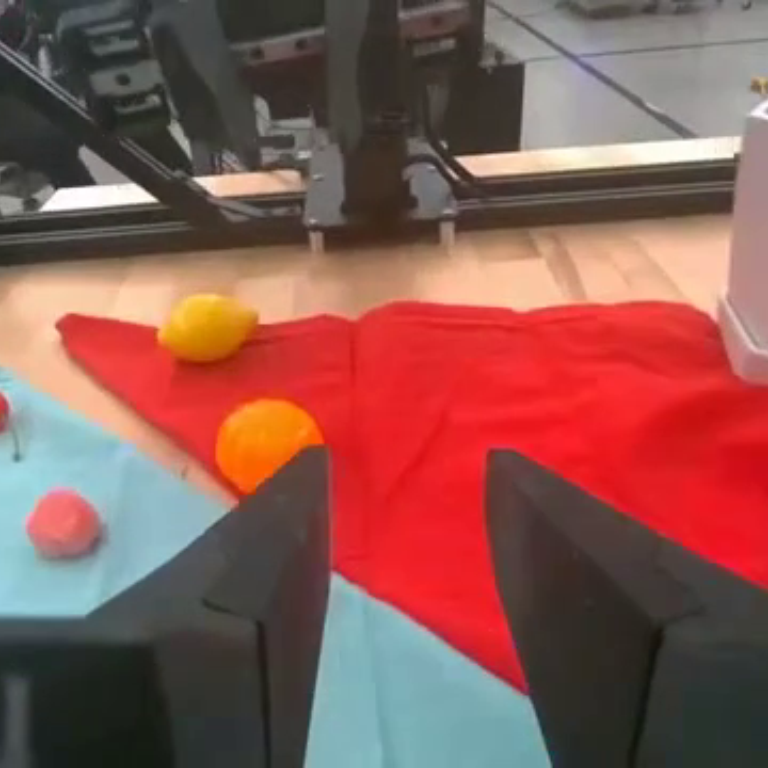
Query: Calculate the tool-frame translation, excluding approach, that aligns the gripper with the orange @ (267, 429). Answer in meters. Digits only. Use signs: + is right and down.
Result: -0.045, 0.085
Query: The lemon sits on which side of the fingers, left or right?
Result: left
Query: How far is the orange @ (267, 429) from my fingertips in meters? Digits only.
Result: 0.230
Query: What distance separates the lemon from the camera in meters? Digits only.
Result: 0.423
